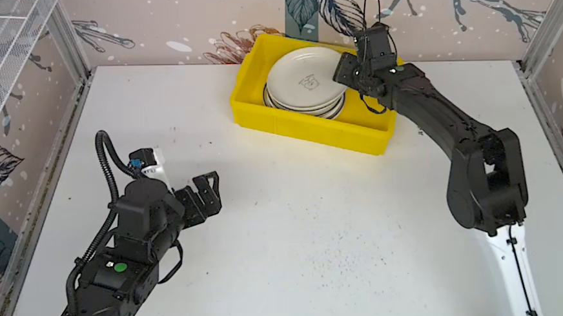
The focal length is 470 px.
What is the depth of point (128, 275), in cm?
58.9
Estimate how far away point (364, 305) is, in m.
0.852
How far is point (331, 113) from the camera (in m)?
1.097
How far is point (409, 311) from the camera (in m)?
0.856
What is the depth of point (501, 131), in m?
0.658
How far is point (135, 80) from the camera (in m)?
1.244
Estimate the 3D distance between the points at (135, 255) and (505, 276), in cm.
50.8
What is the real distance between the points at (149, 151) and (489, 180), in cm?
50.9
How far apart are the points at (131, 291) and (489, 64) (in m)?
1.072
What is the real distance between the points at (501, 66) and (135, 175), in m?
1.006
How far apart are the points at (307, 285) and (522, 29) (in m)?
0.857
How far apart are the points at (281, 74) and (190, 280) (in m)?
0.517
